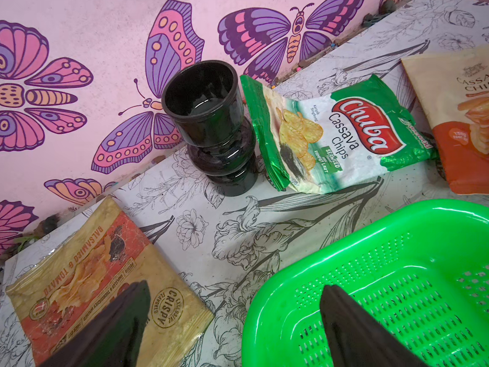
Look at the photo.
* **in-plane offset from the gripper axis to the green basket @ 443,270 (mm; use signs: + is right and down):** (231, 105)
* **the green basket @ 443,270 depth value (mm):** 234
